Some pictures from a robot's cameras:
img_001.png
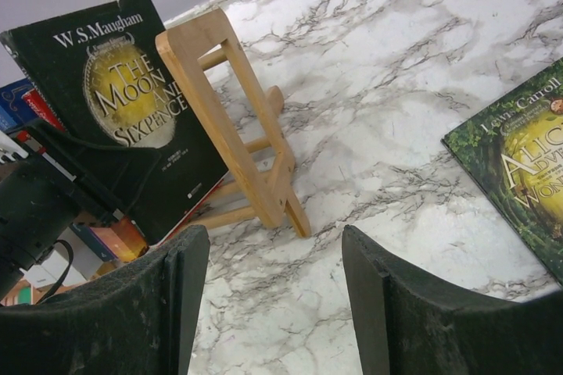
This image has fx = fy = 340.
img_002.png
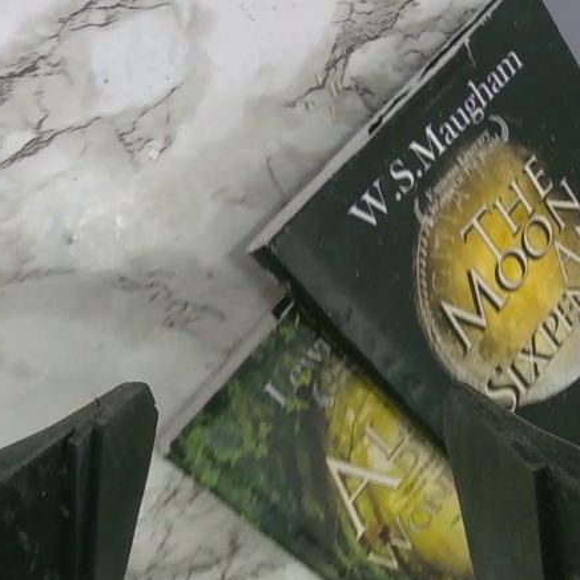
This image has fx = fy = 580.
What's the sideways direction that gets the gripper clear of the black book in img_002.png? left
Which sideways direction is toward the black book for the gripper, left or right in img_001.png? left
